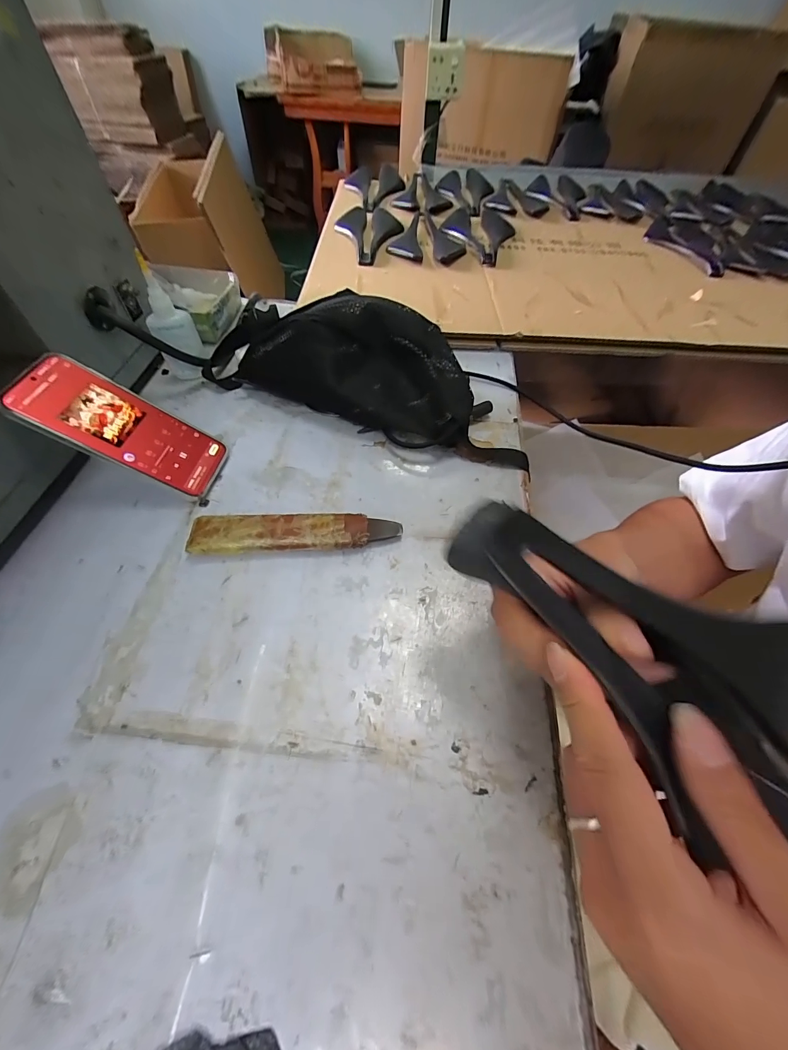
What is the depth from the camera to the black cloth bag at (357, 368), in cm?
43.2
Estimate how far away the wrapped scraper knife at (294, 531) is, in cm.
34.3
